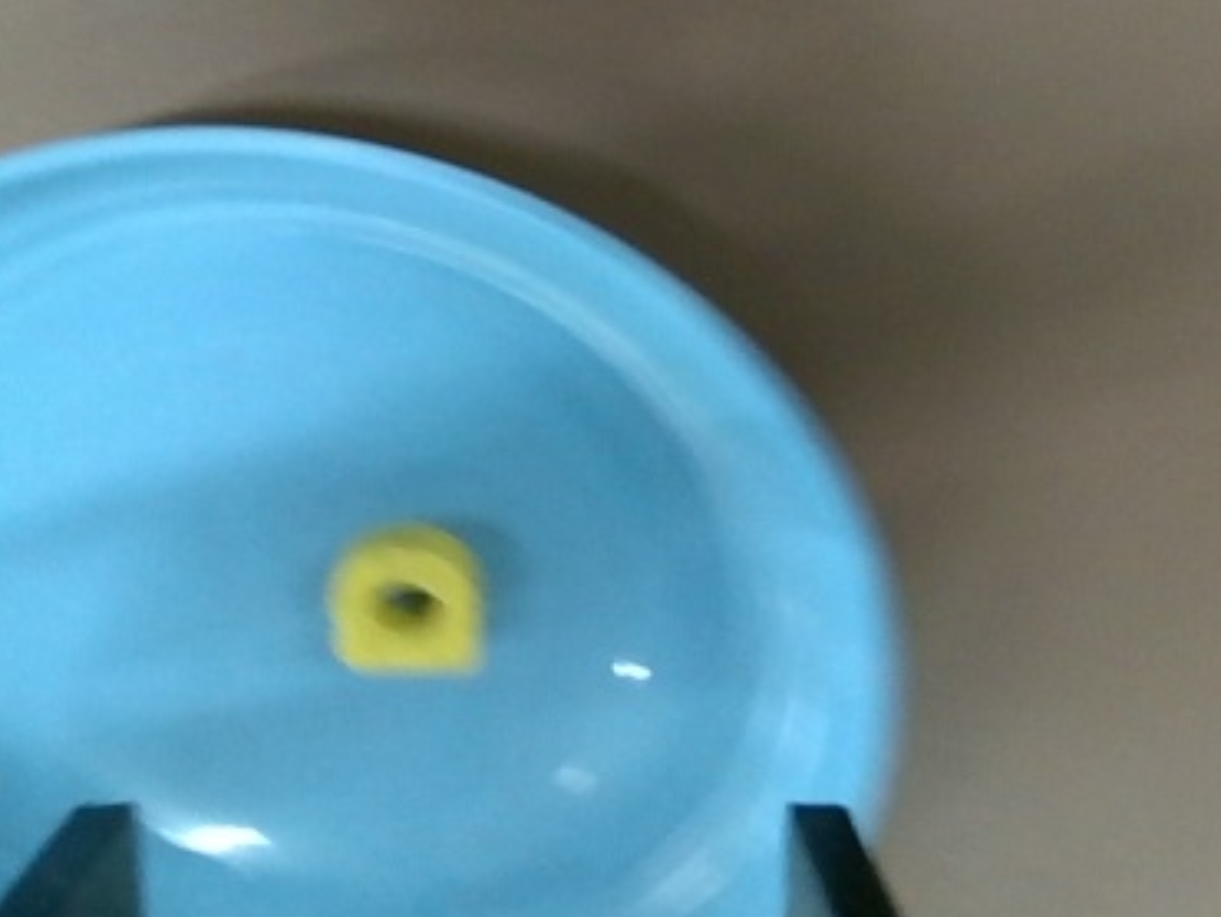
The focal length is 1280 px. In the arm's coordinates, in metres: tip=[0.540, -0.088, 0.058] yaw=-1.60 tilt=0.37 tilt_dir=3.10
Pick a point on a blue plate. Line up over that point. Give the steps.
Blue plate: at (18, 489)
Going straight down, the gripper lands at: (483, 593)
Gap right in the picture ≈ -0.077 m
Gap up in the picture ≈ 0.018 m
Picture right, in the arm's axes = (cos(yaw), sin(yaw)) = (cos(-1.60), sin(-1.60)) = (-0.029, -1.000)
Picture up, in the arm's axes = (-sin(yaw), cos(yaw)) = (1.000, -0.029)
Move = gap right * picture right + gap up * picture up = -0.077 * (-0.029, -1.000) + 0.018 * (1.000, -0.029) = (0.020, 0.076) m
Target = tip + move = (0.540, -0.088) + (0.020, 0.076) = (0.560, -0.012) m
Distance to move = sqrt(0.020^2 + 0.076^2) = 0.079 m
Lined up before the move (within 0.02 m)? 0.079 >= 0.02, so no
